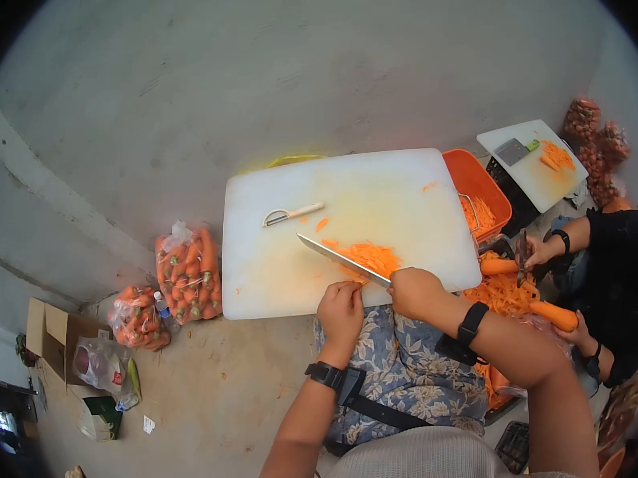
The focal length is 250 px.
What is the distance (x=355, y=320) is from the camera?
399 mm

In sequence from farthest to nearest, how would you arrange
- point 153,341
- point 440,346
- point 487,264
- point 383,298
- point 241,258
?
1. point 153,341
2. point 487,264
3. point 241,258
4. point 383,298
5. point 440,346

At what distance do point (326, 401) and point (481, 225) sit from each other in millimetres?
703

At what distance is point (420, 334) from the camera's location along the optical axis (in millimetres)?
427

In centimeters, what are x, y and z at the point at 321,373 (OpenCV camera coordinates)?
(0.4, 22.2, 36.1)

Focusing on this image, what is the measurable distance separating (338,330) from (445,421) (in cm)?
26.6

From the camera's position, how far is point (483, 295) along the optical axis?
588mm

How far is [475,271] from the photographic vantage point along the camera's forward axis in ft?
1.435

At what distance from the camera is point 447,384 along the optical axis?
0.351 m

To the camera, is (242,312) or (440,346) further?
(242,312)

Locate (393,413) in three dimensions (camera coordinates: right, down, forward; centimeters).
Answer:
(12.7, 29.8, 32.8)

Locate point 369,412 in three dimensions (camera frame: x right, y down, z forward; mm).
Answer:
(89, 307, 349)

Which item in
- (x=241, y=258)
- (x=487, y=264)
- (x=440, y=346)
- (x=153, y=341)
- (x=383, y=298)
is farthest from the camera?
(x=153, y=341)

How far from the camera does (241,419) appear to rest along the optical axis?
28.20 inches

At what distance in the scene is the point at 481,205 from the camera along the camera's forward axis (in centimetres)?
70.0

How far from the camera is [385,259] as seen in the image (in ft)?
1.501

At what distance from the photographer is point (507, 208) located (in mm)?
582

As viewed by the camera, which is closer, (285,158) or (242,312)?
(242,312)

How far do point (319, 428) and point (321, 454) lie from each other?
0.402 feet

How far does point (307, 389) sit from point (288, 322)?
0.536m

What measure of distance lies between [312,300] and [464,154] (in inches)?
27.57

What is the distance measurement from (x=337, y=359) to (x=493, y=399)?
20.94 inches
